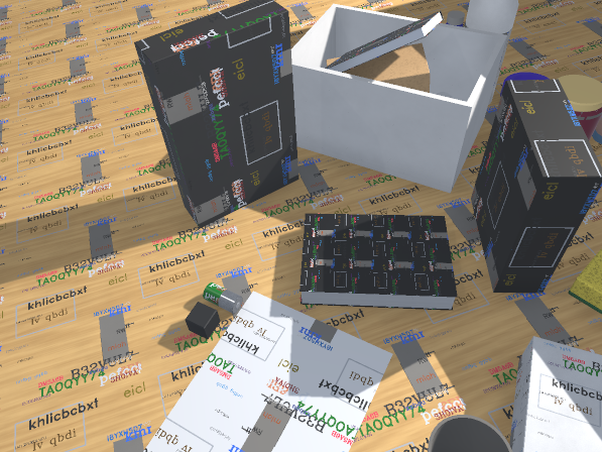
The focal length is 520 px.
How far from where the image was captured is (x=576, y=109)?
0.792 metres

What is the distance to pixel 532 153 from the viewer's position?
589 mm

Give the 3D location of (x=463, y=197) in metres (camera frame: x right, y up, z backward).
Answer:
(0.258, 0.047, -0.848)

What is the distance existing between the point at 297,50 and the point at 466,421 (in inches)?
23.52

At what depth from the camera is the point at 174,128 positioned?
674 millimetres

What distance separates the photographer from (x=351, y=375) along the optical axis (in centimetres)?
66.1

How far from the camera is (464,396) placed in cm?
64.1

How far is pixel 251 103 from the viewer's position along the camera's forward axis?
28.39 inches

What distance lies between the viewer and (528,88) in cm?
66.3

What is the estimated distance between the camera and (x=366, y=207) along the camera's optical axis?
2.764 ft

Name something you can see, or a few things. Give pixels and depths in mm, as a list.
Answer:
- box (532,185): 589 mm
- battery (222,298): 713 mm

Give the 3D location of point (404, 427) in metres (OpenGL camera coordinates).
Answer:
(0.120, -0.233, -0.620)

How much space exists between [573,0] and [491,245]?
817 mm
